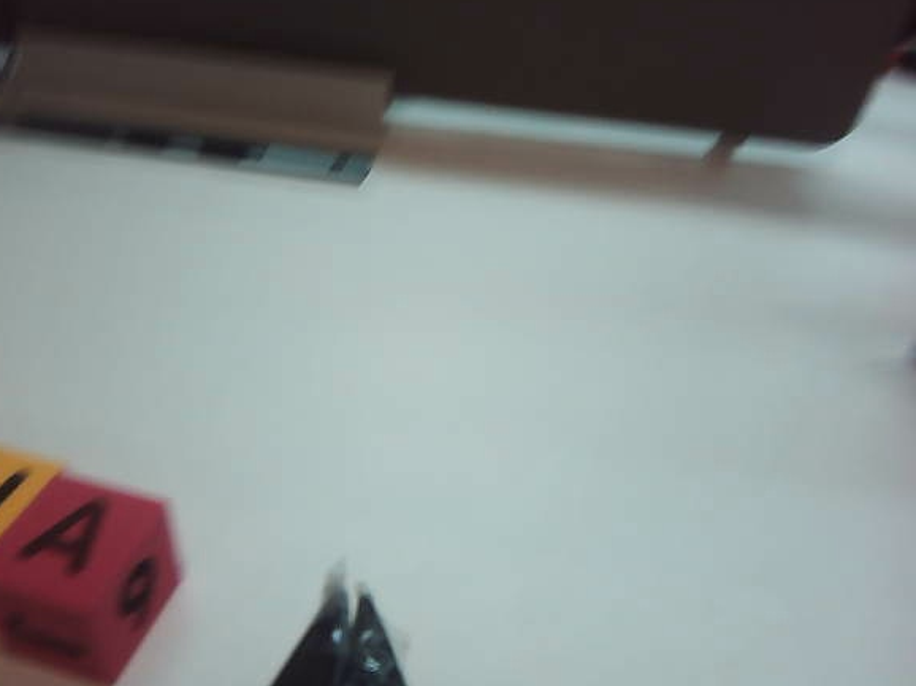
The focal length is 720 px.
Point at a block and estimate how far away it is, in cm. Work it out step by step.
Pixel: (80, 577)
Endpoints: (24, 657), (129, 493)
Size in pixels = √((129 − 24)² + (657 − 493)²) = 195 px
Physical size ≈ 7.3 cm
Distance from the camera = focal length × physical size / size in pixels = 720 × 7.3 / 195 = 27.0 cm
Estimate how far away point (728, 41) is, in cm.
62.1
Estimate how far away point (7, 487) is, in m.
0.285
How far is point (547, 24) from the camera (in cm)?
63.4
